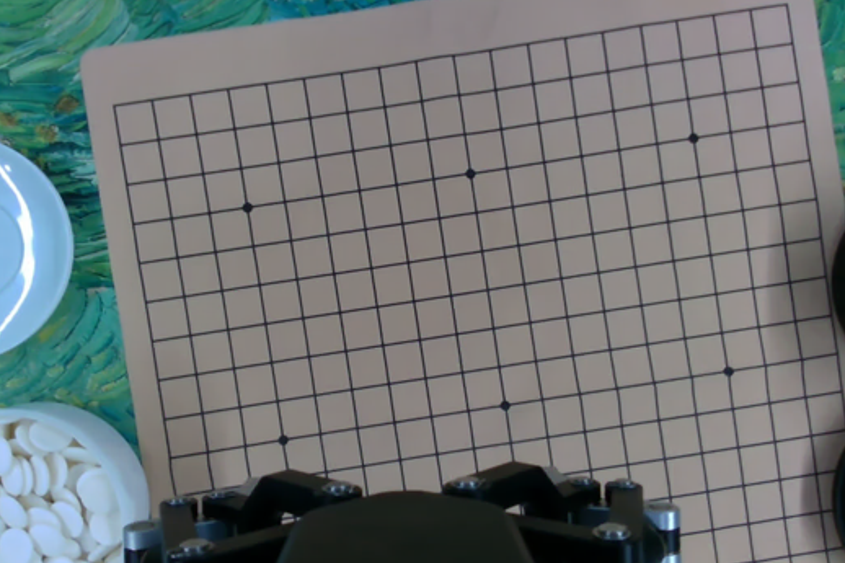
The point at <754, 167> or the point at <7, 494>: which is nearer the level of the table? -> the point at <754, 167>
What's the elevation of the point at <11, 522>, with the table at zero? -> approx. 43 mm
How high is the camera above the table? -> approx. 445 mm
